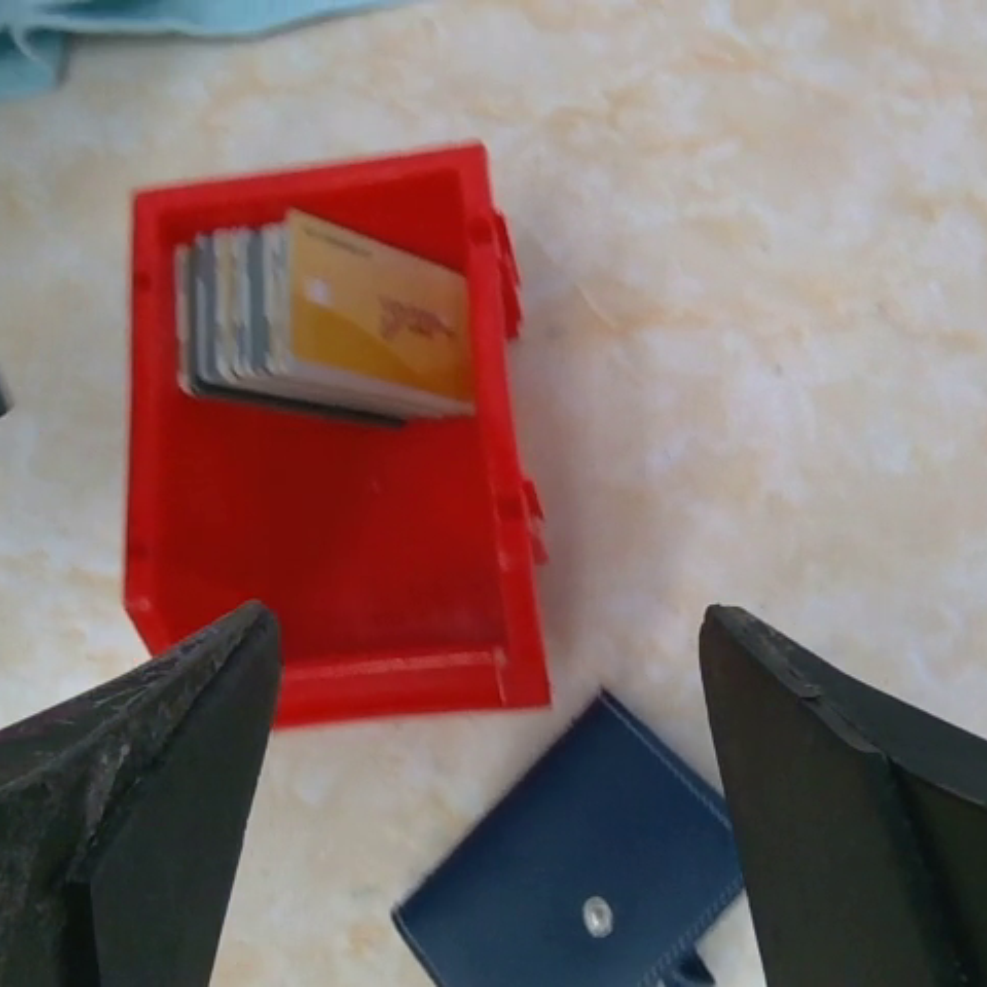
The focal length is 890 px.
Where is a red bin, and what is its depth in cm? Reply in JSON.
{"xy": [350, 523], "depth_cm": 33.9}
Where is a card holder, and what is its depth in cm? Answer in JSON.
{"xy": [572, 899], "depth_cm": 27.6}
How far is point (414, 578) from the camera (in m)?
0.332
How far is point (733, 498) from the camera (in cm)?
32.8
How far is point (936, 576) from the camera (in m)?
0.314
